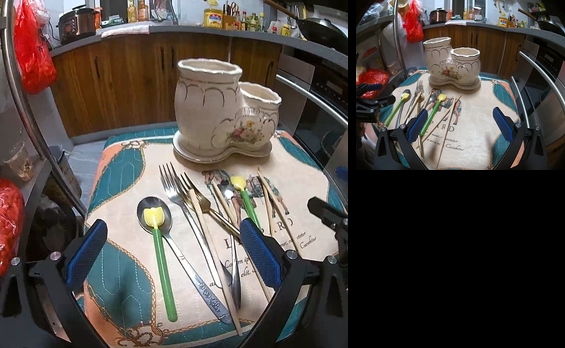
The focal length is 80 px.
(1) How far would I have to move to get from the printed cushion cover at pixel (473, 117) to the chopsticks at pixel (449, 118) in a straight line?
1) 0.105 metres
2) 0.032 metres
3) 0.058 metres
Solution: 3) 0.058 metres
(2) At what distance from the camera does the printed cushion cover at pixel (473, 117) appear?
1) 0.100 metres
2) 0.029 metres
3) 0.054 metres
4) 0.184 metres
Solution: 4) 0.184 metres
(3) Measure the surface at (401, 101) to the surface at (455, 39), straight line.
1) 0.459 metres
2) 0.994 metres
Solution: 2) 0.994 metres
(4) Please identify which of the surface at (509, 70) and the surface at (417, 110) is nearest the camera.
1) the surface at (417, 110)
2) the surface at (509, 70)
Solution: 1) the surface at (417, 110)
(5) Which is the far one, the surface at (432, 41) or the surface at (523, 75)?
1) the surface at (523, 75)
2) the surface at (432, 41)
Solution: 1) the surface at (523, 75)
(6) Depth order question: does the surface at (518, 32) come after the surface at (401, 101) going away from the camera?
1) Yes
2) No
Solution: 1) Yes
